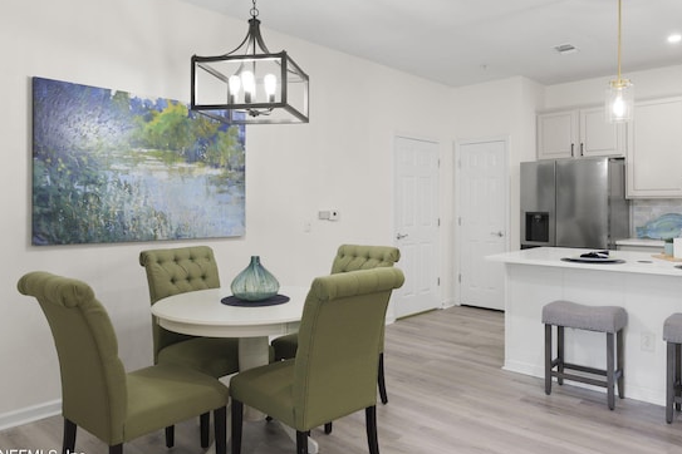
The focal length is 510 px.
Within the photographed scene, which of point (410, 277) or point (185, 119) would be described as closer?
point (185, 119)

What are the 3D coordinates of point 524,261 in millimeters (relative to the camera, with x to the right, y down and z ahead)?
(1244, 233, 3424)

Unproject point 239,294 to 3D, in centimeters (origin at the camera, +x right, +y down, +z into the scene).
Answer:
(-51, 34, 256)

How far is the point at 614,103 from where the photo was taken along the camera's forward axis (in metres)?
3.18

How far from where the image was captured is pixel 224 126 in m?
3.74

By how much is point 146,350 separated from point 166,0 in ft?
7.86

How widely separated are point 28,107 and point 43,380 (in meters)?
1.59

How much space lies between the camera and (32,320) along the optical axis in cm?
297

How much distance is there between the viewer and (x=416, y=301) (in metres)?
5.60

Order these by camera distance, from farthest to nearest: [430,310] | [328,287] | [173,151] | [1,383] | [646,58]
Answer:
[430,310], [646,58], [173,151], [1,383], [328,287]

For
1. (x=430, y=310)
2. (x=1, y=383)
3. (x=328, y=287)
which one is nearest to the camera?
(x=328, y=287)

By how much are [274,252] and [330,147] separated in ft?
3.72

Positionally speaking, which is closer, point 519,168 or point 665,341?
point 665,341

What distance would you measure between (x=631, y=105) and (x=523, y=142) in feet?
7.92

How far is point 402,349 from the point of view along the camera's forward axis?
434cm

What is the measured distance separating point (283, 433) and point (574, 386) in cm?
198

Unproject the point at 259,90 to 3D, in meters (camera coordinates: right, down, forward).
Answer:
(-0.37, -0.62, 2.30)

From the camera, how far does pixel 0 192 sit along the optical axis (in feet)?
9.23

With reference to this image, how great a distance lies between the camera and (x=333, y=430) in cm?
279

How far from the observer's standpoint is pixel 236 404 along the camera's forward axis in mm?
2299

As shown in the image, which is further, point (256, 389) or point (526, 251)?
point (526, 251)

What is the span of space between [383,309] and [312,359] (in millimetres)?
398

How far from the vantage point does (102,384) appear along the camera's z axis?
1861 mm
